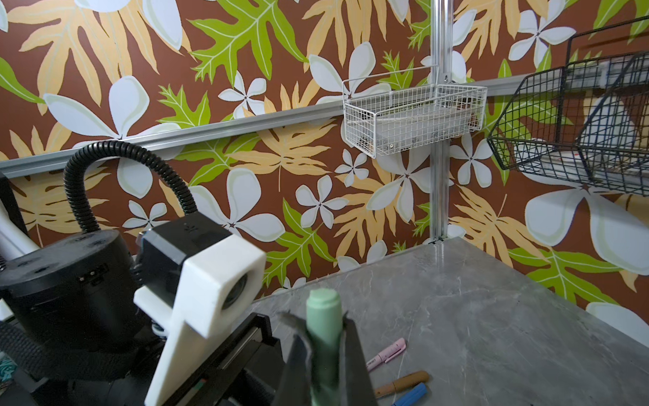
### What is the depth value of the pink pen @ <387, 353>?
Depth: 17.2 in.

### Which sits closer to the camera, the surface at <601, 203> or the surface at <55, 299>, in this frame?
The surface at <55, 299>, it seems.

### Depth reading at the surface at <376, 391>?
Looks like 15.2 in.

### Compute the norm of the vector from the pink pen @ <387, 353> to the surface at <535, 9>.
Close to 24.7 in.

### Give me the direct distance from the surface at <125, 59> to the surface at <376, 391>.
~27.7 in

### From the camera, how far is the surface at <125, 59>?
About 17.4 in.

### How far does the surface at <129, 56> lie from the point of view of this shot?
About 17.4 in from the camera.

